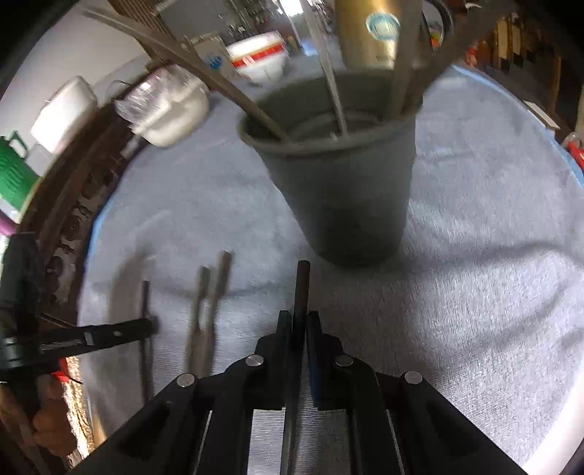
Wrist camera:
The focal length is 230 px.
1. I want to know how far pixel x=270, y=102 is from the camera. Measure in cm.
10 cm
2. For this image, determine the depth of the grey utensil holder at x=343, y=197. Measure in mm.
87 mm
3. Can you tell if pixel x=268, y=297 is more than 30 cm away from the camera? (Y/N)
N
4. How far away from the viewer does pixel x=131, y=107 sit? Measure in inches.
11 in
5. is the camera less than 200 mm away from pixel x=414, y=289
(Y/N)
Y
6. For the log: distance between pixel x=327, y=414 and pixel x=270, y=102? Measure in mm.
184 mm
